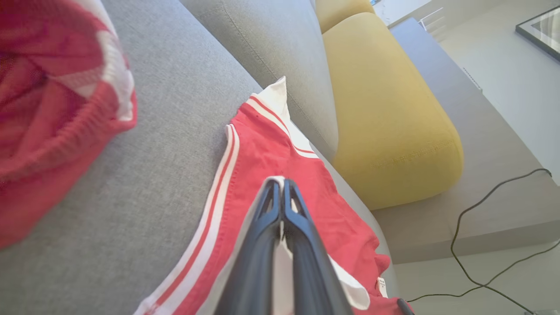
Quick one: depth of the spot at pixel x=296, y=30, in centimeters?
The camera is 65.9 cm from the spot at pixel x=296, y=30.
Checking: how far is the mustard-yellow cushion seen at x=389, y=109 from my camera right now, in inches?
28.9 in.
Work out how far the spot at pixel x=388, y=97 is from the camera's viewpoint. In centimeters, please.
Looks like 76.4 cm.
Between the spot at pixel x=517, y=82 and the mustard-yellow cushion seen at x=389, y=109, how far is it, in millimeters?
That's roughly 941 mm.
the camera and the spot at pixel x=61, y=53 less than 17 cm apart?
Yes.
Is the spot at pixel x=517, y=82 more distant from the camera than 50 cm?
Yes.
